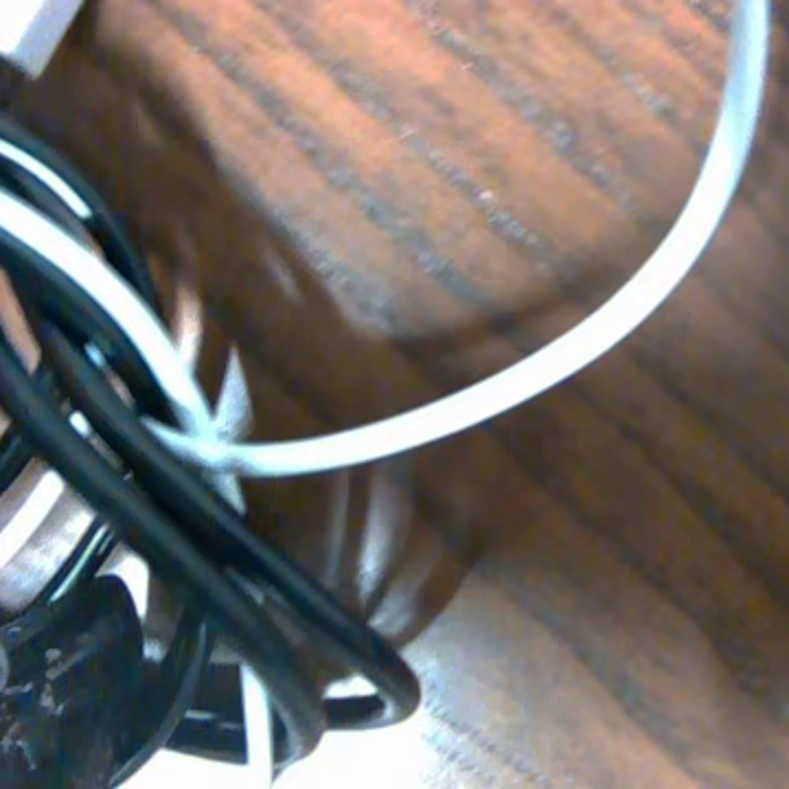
Compared with the jaws, is the white plug on the left or the right?
Left.
How much does the wrist need to advance for the fingertips to be even with the white plug? A rough figure will do.
0.03 m.
For pointing straight at the white plug, is the needed shift up or down in the camera frame?
Up.
